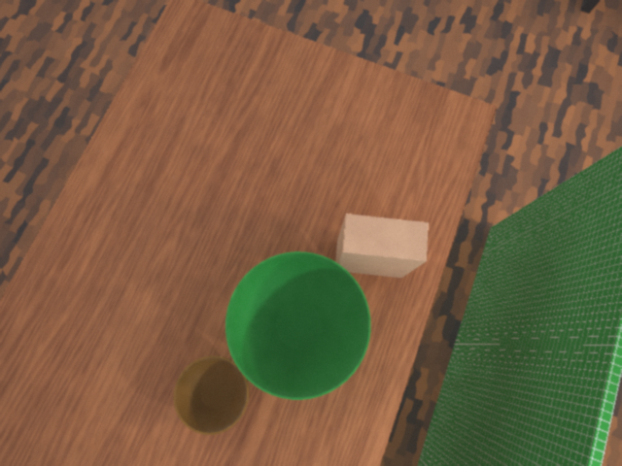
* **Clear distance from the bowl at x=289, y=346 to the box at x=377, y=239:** 0.8 cm
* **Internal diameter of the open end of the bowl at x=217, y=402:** 12.4 cm
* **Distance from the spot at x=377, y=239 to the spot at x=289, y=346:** 29.0 cm
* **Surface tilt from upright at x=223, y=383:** 90 degrees
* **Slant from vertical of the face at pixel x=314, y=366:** 48 degrees
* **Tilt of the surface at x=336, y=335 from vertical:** 50 degrees
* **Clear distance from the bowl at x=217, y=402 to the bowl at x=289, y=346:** 1.5 cm
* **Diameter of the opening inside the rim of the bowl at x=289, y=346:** 23.7 cm
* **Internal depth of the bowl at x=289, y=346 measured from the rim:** 12.5 cm
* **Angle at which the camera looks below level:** 76 degrees
